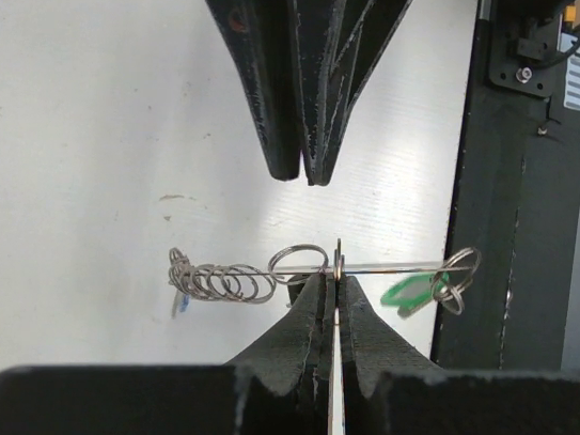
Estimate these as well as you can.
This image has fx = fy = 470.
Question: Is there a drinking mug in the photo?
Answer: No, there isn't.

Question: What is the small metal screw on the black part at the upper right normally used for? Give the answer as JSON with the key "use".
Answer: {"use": "fastening parts together"}

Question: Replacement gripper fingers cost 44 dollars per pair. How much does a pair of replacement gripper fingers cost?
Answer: 44 dollars

Question: Work out how far point (372,343) is from the camera's viewpoint. [centimeters] A rough figure will do.
Answer: Around 9 centimeters.

Question: Estimate how far the spot near (409,292) lies from the white table near (44,128) in the physical scene. [centimeters] A rough figure will do.
Answer: Around 31 centimeters.

Question: What's the z-distance of the spot near (409,292) from the camera in centimeters? A rough figure will do.
Answer: Around 39 centimeters.

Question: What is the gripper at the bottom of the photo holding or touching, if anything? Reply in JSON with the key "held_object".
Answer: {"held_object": "a thin metal rod with coiled wire loops"}

Question: what depth is point (60,310) at
[centimeters] A rough figure will do.
Answer: Around 36 centimeters.

